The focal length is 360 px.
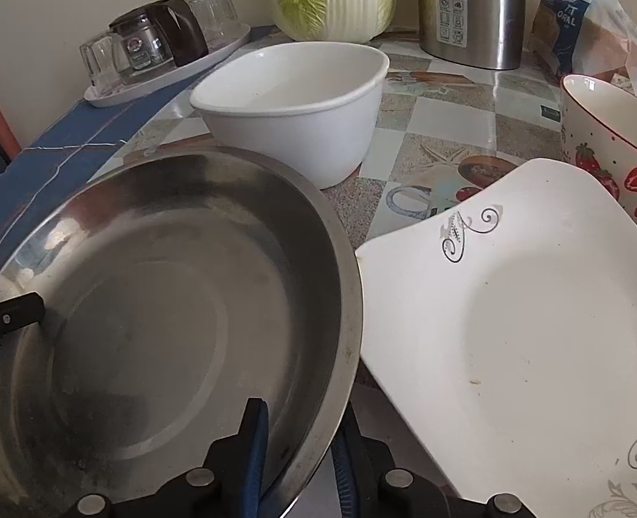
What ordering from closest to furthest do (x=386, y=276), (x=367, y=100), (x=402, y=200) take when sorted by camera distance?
(x=386, y=276) < (x=367, y=100) < (x=402, y=200)

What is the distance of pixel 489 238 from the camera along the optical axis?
158 millimetres

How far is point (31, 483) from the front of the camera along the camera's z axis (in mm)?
107

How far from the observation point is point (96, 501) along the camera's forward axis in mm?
53

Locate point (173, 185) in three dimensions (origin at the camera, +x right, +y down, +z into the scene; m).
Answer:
(-0.087, -0.047, 0.203)

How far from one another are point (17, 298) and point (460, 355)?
0.782 ft

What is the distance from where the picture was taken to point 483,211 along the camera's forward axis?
15.9 centimetres

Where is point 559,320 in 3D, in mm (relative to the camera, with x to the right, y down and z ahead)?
(110, 23, 135)

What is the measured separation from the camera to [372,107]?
0.18m

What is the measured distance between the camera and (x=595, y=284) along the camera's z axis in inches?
5.63

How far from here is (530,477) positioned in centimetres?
9.7

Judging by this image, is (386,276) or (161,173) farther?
(161,173)

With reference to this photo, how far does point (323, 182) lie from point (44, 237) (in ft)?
0.60

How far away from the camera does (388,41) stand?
0.40 m

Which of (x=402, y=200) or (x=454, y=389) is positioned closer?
(x=454, y=389)

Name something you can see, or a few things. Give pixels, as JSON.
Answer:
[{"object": "white bowl", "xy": [288, 100]}]

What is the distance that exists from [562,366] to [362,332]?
9.2 cm

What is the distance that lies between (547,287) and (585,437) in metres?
0.07
